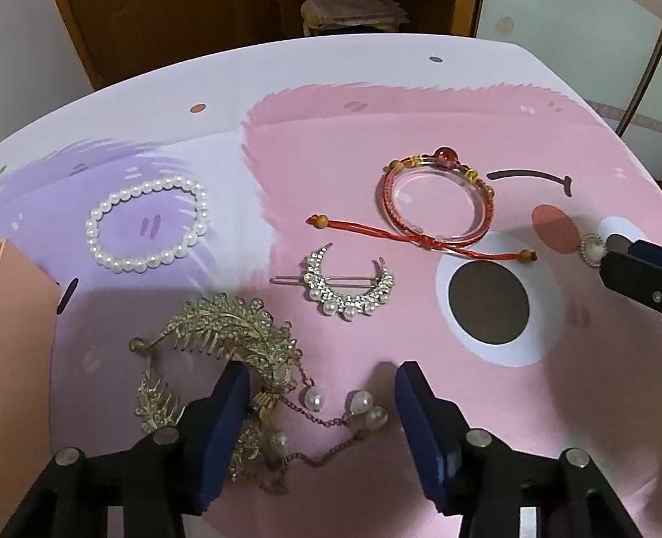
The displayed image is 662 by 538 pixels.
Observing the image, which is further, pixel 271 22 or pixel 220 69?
pixel 271 22

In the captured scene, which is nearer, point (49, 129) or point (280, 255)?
point (280, 255)

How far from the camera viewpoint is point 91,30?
35.38 inches

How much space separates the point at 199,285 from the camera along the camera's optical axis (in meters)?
0.151

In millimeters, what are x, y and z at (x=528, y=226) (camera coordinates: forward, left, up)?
(168, -108, 24)

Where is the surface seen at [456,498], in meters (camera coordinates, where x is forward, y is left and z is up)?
(0.060, -0.028, -0.049)

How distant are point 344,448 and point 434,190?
0.134m

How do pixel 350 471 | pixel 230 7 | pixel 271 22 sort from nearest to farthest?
pixel 350 471 → pixel 230 7 → pixel 271 22

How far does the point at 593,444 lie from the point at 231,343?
6.43 inches

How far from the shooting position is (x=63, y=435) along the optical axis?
4.35 inches

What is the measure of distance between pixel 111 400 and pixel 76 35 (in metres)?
1.554

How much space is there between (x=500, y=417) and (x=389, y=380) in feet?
0.162

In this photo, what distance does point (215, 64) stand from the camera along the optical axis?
27.0 centimetres

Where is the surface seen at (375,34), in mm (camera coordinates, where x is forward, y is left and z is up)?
(299, -48, 241)

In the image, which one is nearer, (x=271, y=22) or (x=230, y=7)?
(x=230, y=7)

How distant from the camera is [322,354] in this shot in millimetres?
134

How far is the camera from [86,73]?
1.039 meters

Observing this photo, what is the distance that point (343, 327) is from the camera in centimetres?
14.0

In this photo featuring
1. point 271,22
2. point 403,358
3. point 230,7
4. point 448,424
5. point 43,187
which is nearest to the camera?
point 448,424

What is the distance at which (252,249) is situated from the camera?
16.0 cm

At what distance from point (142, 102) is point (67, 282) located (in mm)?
177

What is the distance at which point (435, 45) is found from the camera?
11.49 inches

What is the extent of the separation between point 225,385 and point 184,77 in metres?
0.283
